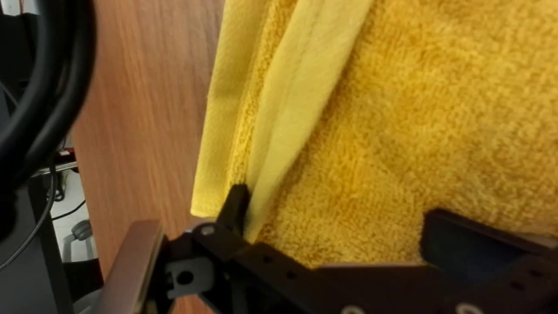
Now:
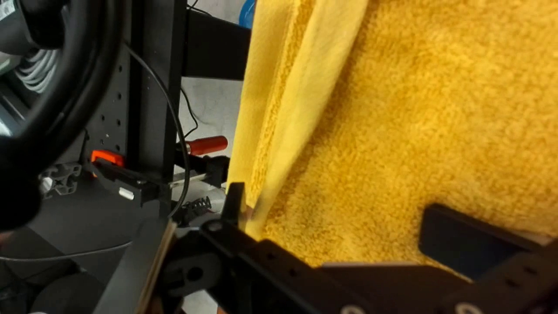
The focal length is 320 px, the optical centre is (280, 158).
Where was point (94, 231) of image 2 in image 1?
out of view
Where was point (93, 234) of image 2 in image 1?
out of view
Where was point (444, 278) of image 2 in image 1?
on the gripper
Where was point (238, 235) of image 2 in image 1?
on the gripper
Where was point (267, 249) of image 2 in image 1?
on the gripper
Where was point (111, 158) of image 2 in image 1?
out of view
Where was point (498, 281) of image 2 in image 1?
on the gripper
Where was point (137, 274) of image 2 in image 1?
on the gripper
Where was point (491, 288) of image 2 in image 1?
on the gripper
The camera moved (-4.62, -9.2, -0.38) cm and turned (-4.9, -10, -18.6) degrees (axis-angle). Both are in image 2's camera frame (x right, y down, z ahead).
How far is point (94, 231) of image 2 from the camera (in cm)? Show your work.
In image 1: out of view, so can't triangulate
Depth ≈ 36.5 cm
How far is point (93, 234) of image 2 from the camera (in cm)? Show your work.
In image 1: out of view, so can't triangulate
Depth ≈ 36.7 cm
